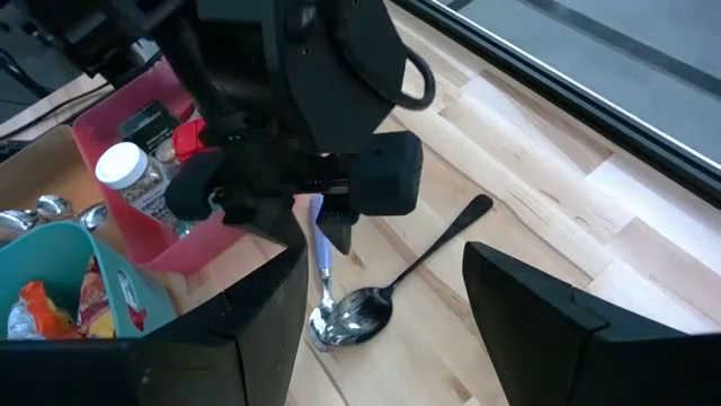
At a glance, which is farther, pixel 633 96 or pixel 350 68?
pixel 633 96

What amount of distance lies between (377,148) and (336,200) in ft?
0.15

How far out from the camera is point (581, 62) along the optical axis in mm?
1511

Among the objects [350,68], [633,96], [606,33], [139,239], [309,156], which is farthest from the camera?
[606,33]

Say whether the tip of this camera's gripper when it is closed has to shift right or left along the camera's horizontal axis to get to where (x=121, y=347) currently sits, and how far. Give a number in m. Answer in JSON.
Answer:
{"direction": "left", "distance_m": 0.034}

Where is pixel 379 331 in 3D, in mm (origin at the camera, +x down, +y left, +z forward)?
(113, -18, 323)

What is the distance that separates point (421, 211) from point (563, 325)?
316 millimetres

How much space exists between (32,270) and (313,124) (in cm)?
34.6

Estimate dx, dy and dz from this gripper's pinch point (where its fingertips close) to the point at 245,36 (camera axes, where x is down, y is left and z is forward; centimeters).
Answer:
(-7.9, 5.2, 2.5)

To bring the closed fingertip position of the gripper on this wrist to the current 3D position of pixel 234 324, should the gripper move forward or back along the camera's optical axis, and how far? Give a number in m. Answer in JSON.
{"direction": "back", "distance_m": 0.047}

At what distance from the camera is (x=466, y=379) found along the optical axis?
0.30 metres

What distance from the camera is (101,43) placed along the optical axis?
451 mm

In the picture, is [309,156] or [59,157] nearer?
[309,156]

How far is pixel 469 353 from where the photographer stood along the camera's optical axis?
0.31 m

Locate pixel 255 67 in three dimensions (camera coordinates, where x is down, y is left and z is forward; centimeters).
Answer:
(-5.0, 3.8, 13.5)

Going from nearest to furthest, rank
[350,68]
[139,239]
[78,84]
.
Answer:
[350,68] < [139,239] < [78,84]

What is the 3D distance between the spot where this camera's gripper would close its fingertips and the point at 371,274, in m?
0.26

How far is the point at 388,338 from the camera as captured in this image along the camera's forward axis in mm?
330

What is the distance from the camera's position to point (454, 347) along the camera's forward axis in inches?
12.46

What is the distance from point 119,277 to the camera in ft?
0.97

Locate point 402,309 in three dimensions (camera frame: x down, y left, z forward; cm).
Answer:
(9.9, -4.1, 33.9)

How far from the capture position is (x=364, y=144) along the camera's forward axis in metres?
0.16

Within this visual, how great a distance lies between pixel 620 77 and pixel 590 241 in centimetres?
147.9

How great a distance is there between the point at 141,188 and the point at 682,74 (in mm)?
1852

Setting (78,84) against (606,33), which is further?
(606,33)

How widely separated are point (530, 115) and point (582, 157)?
0.236 ft

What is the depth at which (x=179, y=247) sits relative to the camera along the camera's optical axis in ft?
1.13
